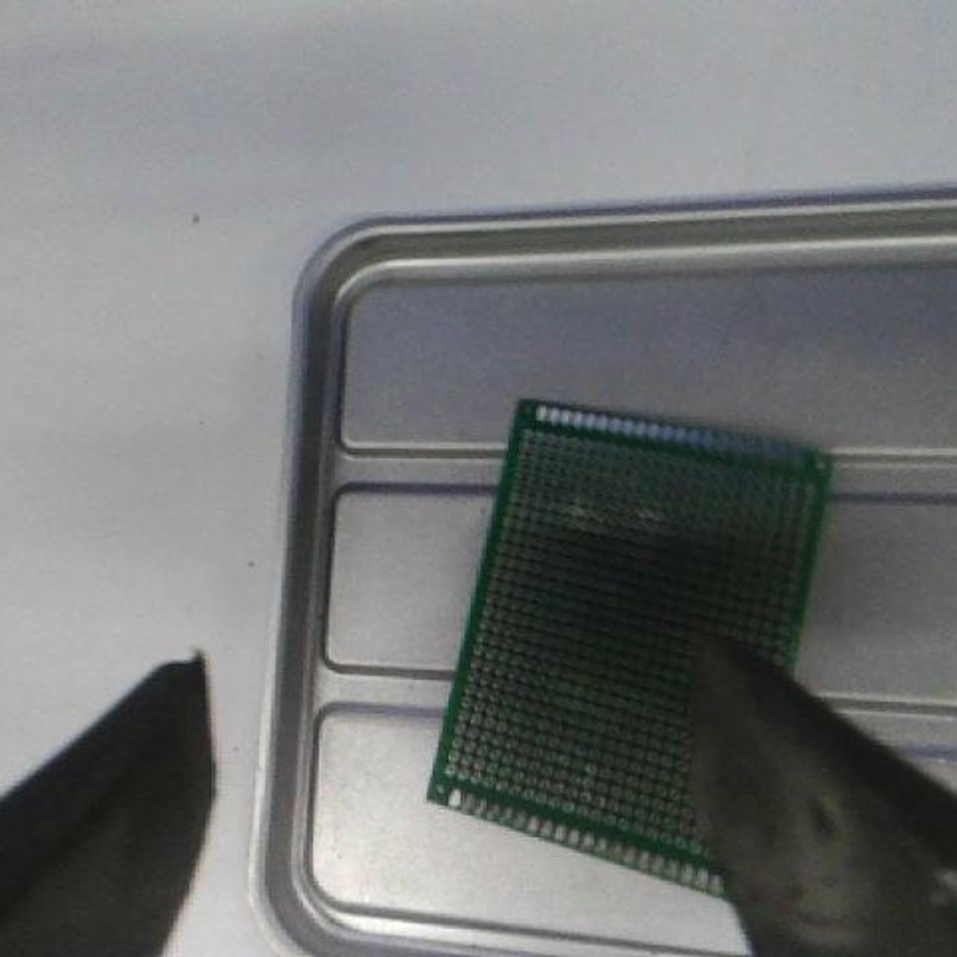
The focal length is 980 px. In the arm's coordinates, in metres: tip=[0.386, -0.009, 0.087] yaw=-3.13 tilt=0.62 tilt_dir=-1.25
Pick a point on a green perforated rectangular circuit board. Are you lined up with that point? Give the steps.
Green perforated rectangular circuit board: at (638, 629)
Going straight down, the gripper lands at: (544, 708)
Error right in the image ≈ 0.019 m
Error up in the image ≈ 0.015 m
Image right, in the arm's axes = (cos(yaw), sin(yaw)) = (cos(-3.13), sin(-3.13)) = (-1.000, -0.012)
Image up, in the arm's axes = (-sin(yaw), cos(yaw)) = (0.012, -1.000)
Move = error right × image right + error up × image up = 0.019 × (-1.000, -0.012) + 0.015 × (0.012, -1.000) = (-0.019, -0.015) m
Goal = tip + move = (0.386, -0.009) + (-0.019, -0.015) = (0.367, -0.024) m
Length of the move = √((-0.019)² + (-0.015)²) = 0.024 m
Lined up (within 0.02 m)? 0.024 ≥ 0.02, so no
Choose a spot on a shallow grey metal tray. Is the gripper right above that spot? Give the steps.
Shallow grey metal tray: at (323, 599)
Going straight down, the gripper lands at: (544, 708)
Error right in the image ≈ -0.045 m
Error up in the image ≈ 0.023 m
Image right, in the arm's axes = (cos(yaw), sin(yaw)) = (cos(-3.13), sin(-3.13)) = (-1.000, -0.012)
Image up, in the arm's axes = (-sin(yaw), cos(yaw)) = (0.012, -1.000)
Move = error right × image right + error up × image up = -0.045 × (-1.000, -0.012) + 0.023 × (0.012, -1.000) = (0.045, -0.022) m
Goal = tip + move = (0.386, -0.009) + (0.045, -0.022) = (0.431, -0.031) m
Length of the move = √(0.045² + (-0.022)²) = 0.050 m
Lined up (within 0.02 m)? 0.050 ≥ 0.02, so no
